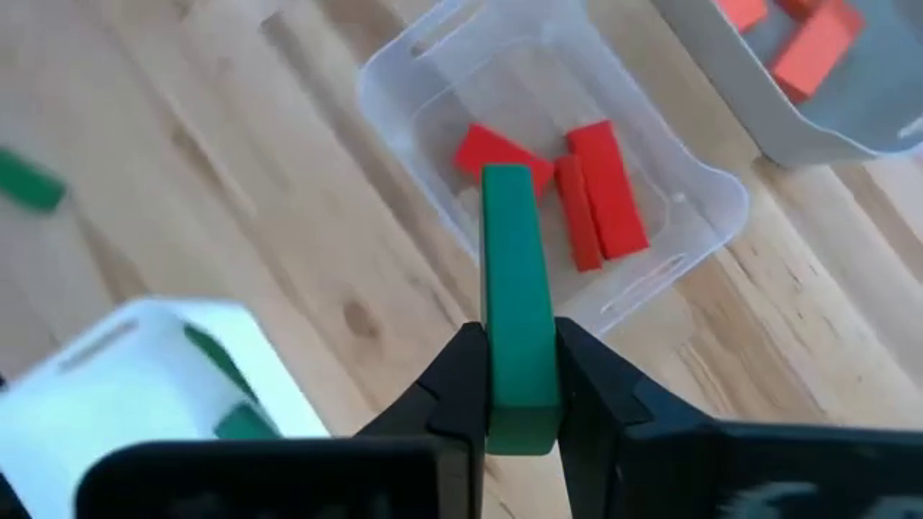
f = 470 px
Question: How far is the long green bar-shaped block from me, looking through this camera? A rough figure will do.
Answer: Approximately 10cm

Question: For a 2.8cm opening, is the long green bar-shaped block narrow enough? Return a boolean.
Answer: True

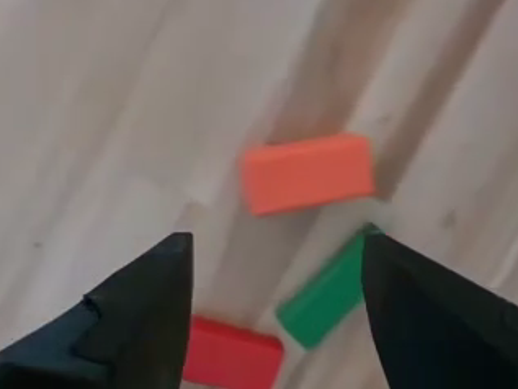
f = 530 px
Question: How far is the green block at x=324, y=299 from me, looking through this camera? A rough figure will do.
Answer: Approximately 29cm

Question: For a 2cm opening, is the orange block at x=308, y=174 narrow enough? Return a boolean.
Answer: False

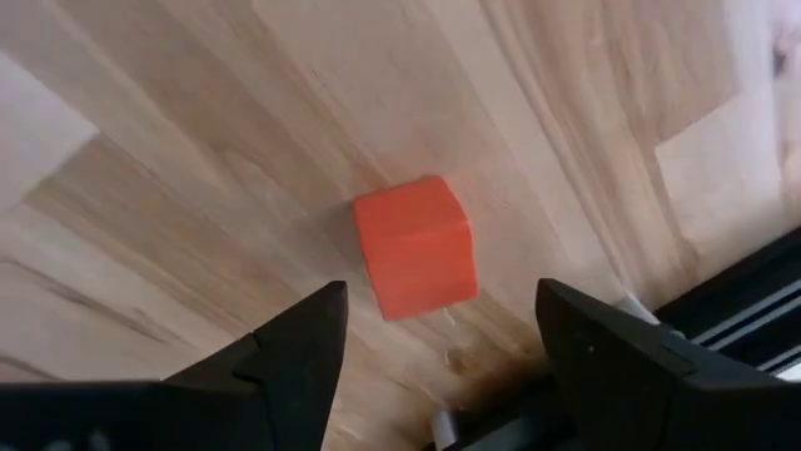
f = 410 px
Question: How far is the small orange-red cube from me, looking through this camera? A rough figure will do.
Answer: Approximately 11cm

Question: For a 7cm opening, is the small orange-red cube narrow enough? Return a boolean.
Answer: True

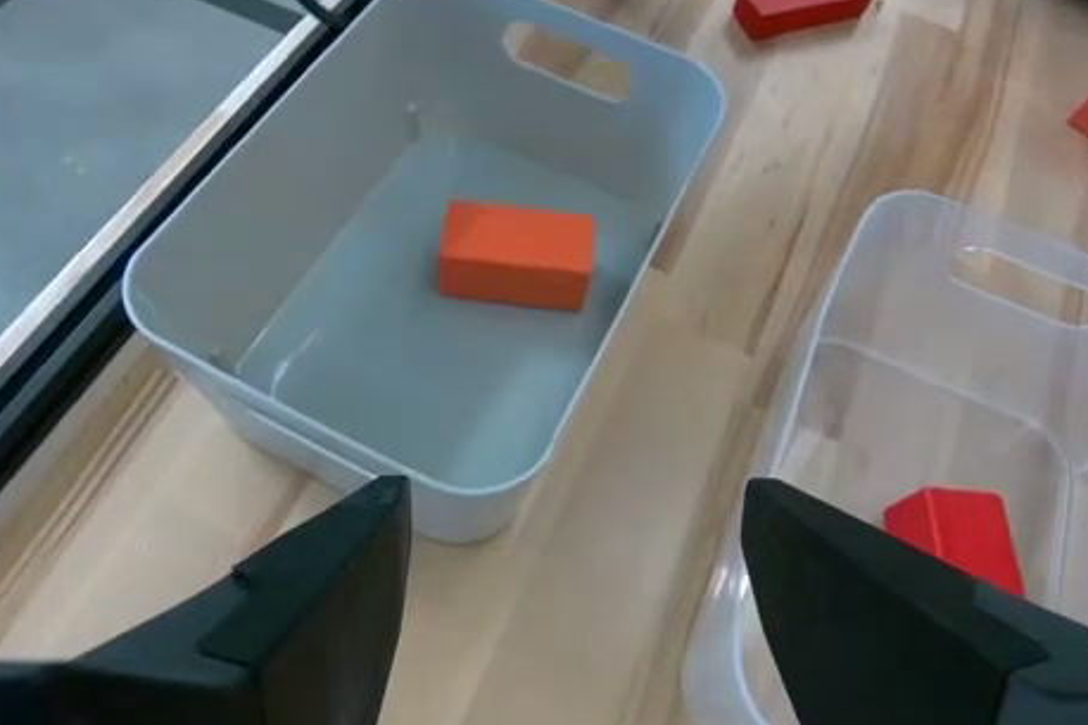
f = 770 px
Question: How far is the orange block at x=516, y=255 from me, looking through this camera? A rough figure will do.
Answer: Approximately 30cm

